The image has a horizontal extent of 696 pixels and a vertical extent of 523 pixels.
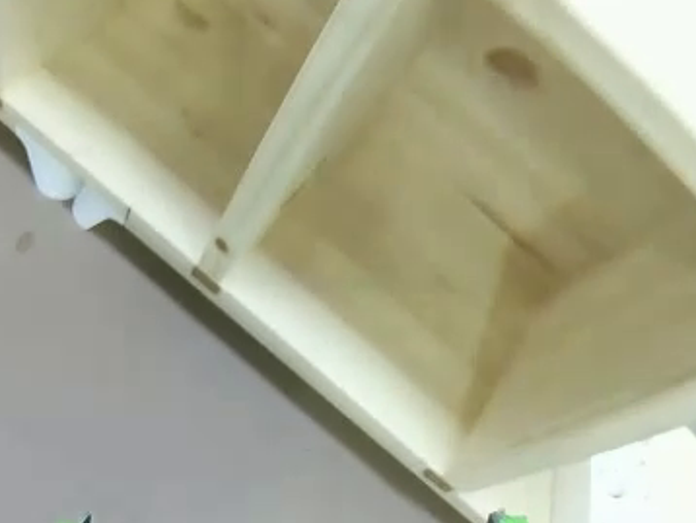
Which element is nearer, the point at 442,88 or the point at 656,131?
the point at 656,131

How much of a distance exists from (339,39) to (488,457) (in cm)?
24.8

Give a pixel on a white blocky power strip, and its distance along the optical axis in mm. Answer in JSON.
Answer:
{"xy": [634, 514], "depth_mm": 445}

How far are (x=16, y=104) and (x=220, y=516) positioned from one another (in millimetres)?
294

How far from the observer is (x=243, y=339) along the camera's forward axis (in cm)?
47.8

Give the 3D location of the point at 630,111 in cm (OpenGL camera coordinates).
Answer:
(8.8, 4.8, -20.5)

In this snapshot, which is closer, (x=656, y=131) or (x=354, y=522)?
(x=656, y=131)

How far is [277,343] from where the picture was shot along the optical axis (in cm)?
42.5

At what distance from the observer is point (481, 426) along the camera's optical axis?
1.416ft

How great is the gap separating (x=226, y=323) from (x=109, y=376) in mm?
90

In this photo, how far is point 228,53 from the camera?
0.490 m

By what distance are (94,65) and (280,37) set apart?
5.43 inches

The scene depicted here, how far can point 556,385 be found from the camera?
1.237 feet

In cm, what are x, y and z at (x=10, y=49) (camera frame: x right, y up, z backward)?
(-19.8, 13.2, -37.6)

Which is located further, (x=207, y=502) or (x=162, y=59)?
(x=162, y=59)

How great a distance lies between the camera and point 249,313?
0.418 m

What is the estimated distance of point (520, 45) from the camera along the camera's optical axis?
41.0 centimetres

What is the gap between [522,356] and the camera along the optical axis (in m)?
0.463
